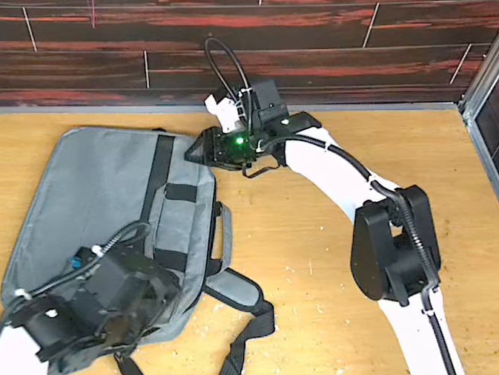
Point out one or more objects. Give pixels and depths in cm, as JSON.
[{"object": "grey zippered laptop bag", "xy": [71, 184], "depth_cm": 103.2}]
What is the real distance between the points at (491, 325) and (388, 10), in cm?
59.5
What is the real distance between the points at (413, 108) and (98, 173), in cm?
74.0
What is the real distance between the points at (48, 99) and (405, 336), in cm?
88.7
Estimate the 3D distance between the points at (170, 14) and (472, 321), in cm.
76.2
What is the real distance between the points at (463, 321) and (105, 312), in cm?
64.8
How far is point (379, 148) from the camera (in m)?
1.154
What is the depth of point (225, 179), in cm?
110.0
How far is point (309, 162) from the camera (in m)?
0.751
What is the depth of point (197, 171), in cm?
102.8
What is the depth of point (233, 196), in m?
1.089
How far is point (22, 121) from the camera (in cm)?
122.9
